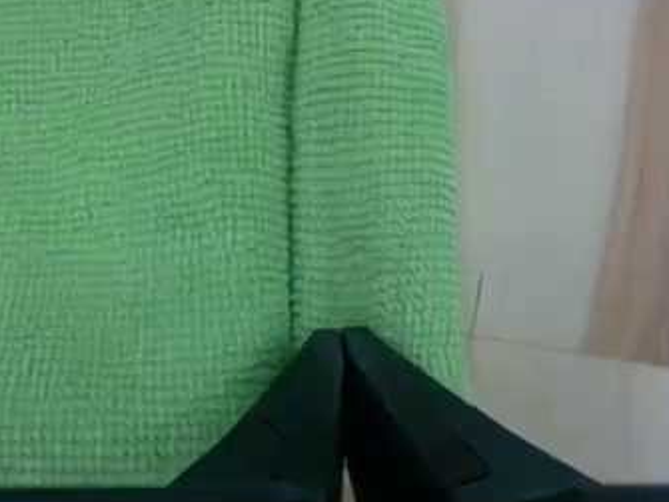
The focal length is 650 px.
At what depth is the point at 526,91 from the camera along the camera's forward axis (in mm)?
134

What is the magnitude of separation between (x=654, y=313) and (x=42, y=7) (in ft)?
0.437

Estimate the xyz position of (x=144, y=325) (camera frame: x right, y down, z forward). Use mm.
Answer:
(-34, 13, 113)

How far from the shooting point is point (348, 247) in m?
0.113

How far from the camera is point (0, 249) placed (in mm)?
118

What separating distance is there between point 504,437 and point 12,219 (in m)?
0.097

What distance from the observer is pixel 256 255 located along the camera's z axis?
115 millimetres

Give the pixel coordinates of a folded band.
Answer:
[380,181]

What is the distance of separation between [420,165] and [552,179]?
3.1cm

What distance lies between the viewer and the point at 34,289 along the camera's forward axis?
11.6cm

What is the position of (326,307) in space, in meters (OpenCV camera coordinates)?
(-0.002, 0.010, 0.112)

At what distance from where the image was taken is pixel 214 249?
11.5cm

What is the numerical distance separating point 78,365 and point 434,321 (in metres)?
0.062

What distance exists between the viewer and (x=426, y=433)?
0.231 ft

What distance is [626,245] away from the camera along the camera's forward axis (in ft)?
0.417
